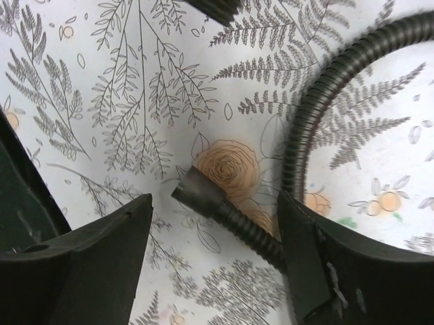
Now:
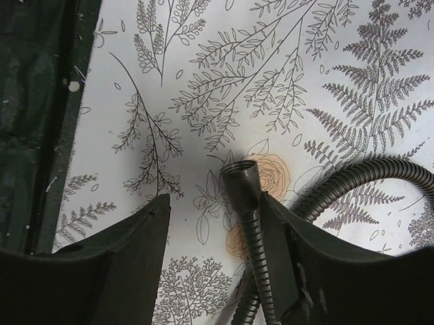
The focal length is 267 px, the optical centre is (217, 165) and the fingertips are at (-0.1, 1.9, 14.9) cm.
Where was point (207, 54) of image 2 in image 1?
[99, 111]
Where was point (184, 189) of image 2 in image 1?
[167, 220]
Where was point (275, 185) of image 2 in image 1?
[242, 165]
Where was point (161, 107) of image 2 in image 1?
[103, 174]
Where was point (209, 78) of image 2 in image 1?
[115, 126]
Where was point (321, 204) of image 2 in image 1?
[300, 148]
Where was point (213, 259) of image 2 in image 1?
[239, 260]
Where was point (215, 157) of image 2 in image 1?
[169, 180]
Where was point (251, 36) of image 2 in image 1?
[116, 67]
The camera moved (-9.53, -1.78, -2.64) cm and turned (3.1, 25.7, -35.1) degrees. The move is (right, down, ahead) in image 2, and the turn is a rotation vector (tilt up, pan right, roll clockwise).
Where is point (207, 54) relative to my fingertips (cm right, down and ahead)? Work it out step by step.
In image 1: (99, 111)
Lens distortion: small
Without the rotation = (99, 111) rotated by (-3.1, -25.7, 35.1) degrees = (-3, -9)
Shift in x = -3 − 207 = -210 px
Pixels from centre = -3 − 217 = -220 px
Depth = (focal length × move right − pixels from centre × move ahead) ÷ shift = (267 × (-9.53) − (-220) × (-2.64)) ÷ (-210) = (-2544.51 − 580.8) ÷ (-210) = -3125.31 ÷ (-210) = 14.9 cm
Right of the camera = (x − centre x) × depth ÷ focal length = (207 − 217) × 14.9 ÷ 267 = -0.6 cm
Down from the camera = (y − centre y) × depth ÷ focal length = (54 − 165) × 14.9 ÷ 267 = -6.2 cm
From the fingertips = (right, down, depth) − fingertips = (-0.6, -6.2, 14.9) − (-0.1, 1.9, 14.9) = (-0.5, -8.1, 0.0) cm
If I closed now, would that point be between the fingertips? no
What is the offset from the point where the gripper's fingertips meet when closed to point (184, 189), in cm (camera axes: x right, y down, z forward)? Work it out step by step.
In image 1: (167, 220)
Lens distortion: small
Without the rotation = (167, 220) rotated by (-3.1, -25.7, 35.1) degrees = (-9, 159)
Shift in x = -9 − 184 = -193 px
Pixels from centre = -9 − 217 = -226 px
Depth = (focal length × move right − pixels from centre × move ahead) ÷ shift = (267 × (-9.53) − (-226) × (-2.64)) ÷ (-193) = (-2544.51 − 596.64) ÷ (-193) = -3141.15 ÷ (-193) = 16.3 cm
Right of the camera = (x − centre x) × depth ÷ focal length = (184 − 217) × 16.3 ÷ 267 = -2.0 cm
Down from the camera = (y − centre y) × depth ÷ focal length = (189 − 165) × 16.3 ÷ 267 = 1.5 cm
From the fingertips = (right, down, depth) − fingertips = (-2.0, 1.5, 16.3) − (-0.1, 1.9, 14.9) = (-1.9, -0.4, 1.4) cm
If I closed now, would that point be between the fingertips? maybe
